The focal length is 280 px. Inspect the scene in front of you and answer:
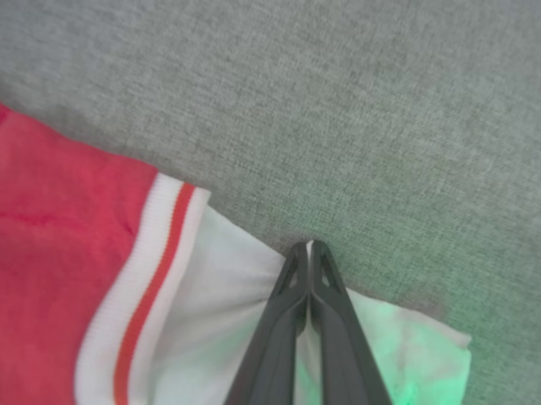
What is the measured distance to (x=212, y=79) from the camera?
0.342ft

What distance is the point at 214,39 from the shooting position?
10.6 centimetres

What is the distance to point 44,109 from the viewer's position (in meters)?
0.113

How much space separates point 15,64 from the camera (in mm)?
114

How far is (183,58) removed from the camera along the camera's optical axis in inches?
4.23

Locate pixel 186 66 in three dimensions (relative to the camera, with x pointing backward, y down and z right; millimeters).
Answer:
(-107, -51, -31)

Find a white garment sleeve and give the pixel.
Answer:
(212, 292)

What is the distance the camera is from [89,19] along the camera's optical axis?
0.112 metres

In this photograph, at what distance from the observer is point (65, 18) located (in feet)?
0.369

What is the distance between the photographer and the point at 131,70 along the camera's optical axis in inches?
4.32
